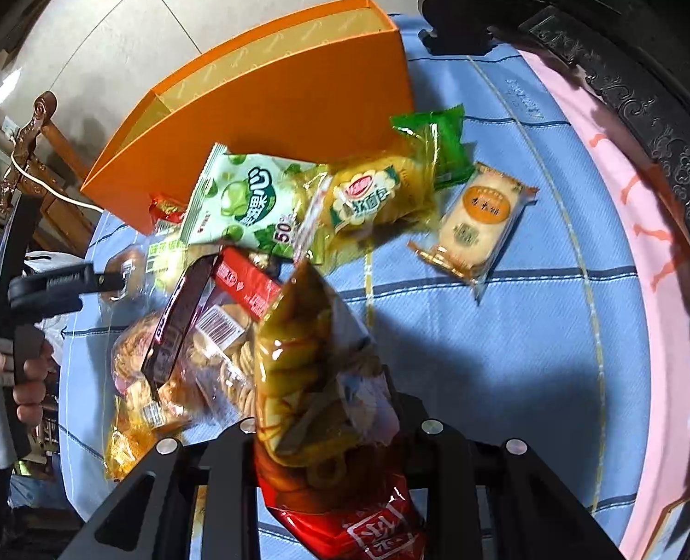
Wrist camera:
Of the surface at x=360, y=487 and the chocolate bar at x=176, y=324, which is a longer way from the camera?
chocolate bar at x=176, y=324
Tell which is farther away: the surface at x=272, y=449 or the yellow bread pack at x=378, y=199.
yellow bread pack at x=378, y=199
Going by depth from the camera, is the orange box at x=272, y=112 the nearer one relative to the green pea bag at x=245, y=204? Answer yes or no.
Yes
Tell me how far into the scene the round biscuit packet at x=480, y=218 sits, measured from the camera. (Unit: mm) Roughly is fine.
160
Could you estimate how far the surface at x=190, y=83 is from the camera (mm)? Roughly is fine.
294
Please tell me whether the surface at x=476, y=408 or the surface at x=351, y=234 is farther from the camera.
surface at x=351, y=234
